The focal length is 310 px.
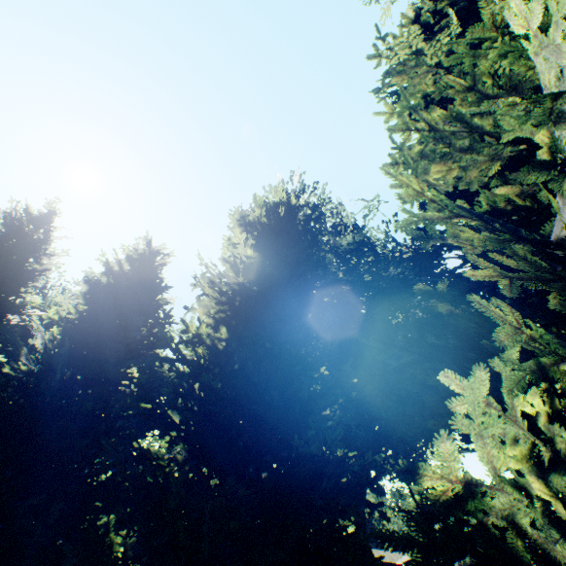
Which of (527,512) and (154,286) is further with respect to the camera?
(154,286)

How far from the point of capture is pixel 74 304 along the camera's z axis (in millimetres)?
29757

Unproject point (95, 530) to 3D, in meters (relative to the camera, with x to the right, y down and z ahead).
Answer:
(-4.47, 5.91, 7.36)

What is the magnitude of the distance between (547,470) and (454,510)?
1.01 metres

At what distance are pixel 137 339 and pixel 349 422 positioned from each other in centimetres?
1396

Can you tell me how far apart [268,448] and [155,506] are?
3513mm

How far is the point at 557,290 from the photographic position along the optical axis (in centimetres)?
379

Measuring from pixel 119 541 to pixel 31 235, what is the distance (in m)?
12.2

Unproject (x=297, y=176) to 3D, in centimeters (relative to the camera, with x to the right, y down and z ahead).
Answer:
(101, -776, 2278)

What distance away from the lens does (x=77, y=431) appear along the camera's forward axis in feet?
24.7

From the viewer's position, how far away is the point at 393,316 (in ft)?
75.0

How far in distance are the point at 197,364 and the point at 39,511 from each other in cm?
495

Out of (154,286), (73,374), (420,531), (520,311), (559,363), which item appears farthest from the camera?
(154,286)

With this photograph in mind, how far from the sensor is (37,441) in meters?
6.98

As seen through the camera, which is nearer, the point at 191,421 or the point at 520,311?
the point at 520,311

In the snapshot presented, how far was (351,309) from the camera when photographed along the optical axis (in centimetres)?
2165

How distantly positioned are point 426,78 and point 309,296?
8081 mm

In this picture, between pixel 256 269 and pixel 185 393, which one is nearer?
pixel 185 393

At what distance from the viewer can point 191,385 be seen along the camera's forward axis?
845 centimetres

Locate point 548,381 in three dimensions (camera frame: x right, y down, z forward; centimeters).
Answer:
(419, 156, 495)

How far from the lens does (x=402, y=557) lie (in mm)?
75548

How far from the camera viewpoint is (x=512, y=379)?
9.16ft

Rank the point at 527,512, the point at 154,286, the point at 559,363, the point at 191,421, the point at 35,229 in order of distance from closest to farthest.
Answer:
the point at 527,512, the point at 559,363, the point at 191,421, the point at 154,286, the point at 35,229
